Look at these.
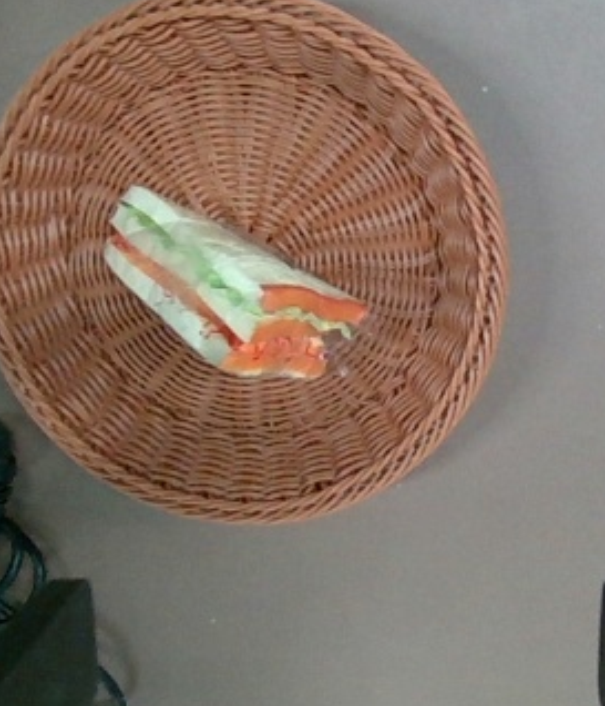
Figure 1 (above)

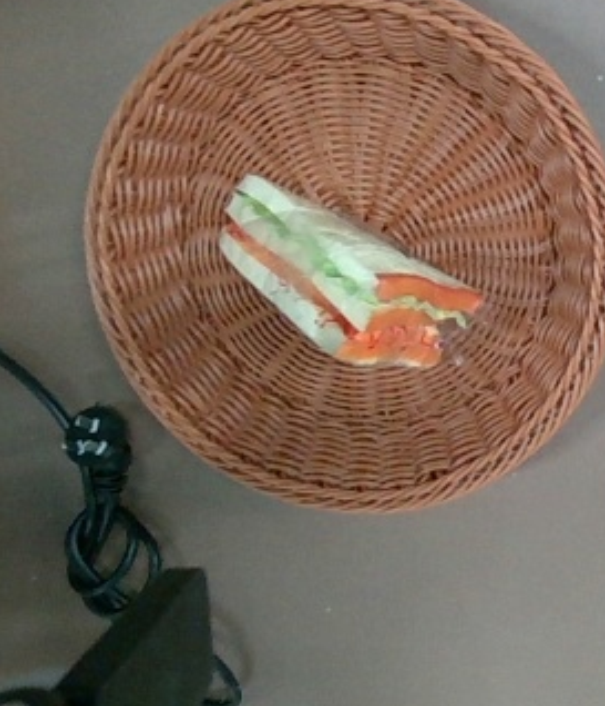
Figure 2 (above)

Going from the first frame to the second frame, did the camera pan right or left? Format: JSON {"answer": "left"}
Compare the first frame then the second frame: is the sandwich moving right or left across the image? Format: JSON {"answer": "right"}
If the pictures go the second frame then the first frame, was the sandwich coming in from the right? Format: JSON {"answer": "yes"}
